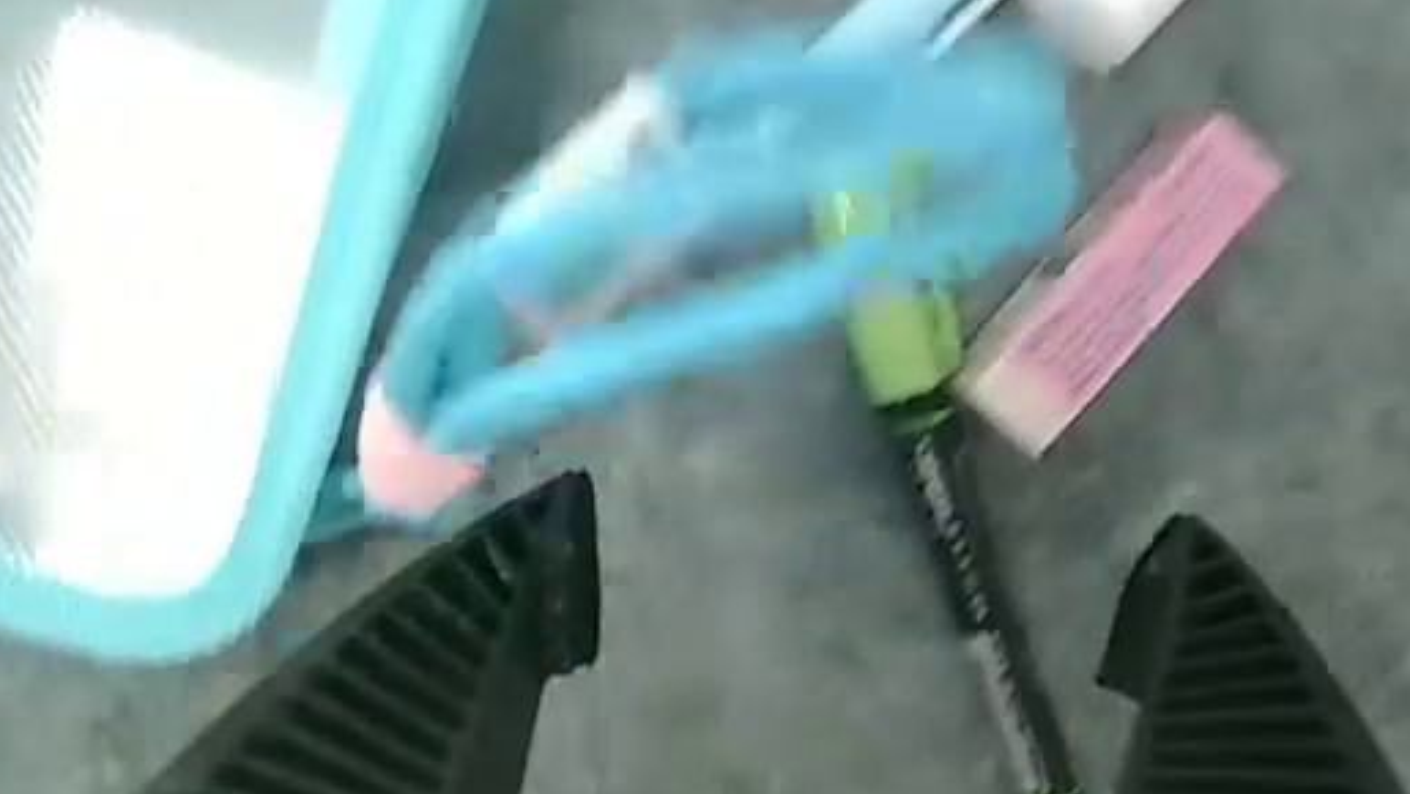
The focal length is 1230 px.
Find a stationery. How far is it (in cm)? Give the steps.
Position in the image: (1123, 277)
Opposite edges: (985, 420), (1250, 132)
Span in the image = sqrt((1250 - 985)^2 + (420 - 132)^2) = 391 px
Actual span ≈ 6.0 cm
Depth = focal length * actual span / span in the image = 1230 * 6.0 / 391 = 18.9 cm
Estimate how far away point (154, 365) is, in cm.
18.2
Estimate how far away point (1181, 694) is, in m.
0.099
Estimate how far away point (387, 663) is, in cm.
10.0
